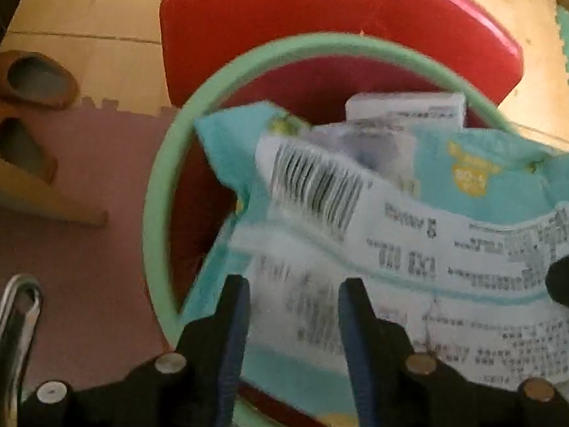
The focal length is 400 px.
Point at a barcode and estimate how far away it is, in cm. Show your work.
Location: (322, 186)
Endpoints: (300, 211), (330, 158)
Apparent span = √((330 - 300)² + (211 - 158)²) = 61 px
Real span ≈ 2.2 cm
Depth = focal length · real span / apparent span = 400 · 2.2 / 61 = 14.4 cm
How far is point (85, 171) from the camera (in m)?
0.642
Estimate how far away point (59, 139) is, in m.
0.642
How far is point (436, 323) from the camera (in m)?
0.133
